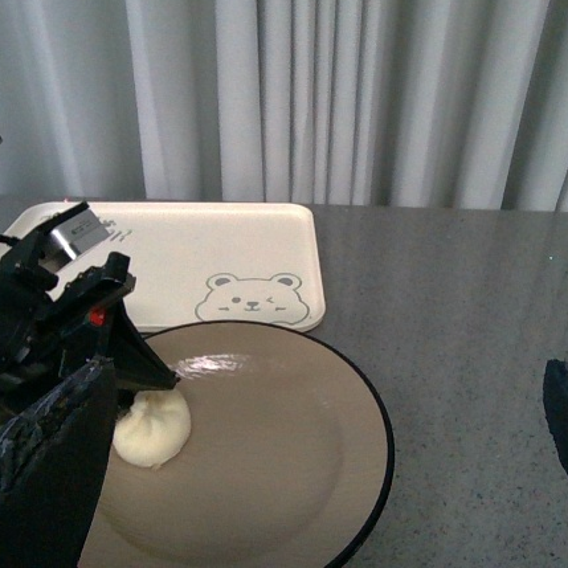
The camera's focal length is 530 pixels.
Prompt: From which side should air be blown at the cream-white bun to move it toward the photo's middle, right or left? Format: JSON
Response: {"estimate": "left"}

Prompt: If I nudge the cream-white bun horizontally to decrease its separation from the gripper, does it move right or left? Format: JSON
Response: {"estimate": "right"}

